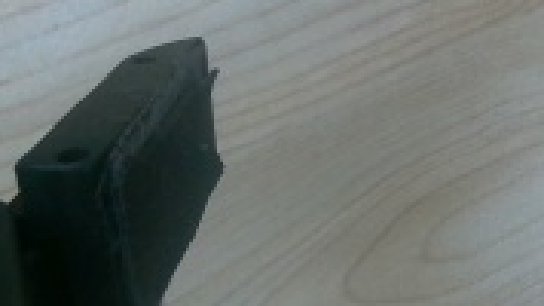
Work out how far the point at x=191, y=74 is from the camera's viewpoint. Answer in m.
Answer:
0.103 meters
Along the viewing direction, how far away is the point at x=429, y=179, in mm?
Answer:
167 millimeters
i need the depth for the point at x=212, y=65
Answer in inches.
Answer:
6.9 inches
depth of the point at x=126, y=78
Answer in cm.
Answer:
9.8 centimeters
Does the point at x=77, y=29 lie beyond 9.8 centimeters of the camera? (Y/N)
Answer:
Y
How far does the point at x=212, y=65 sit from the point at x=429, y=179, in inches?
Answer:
2.5 inches
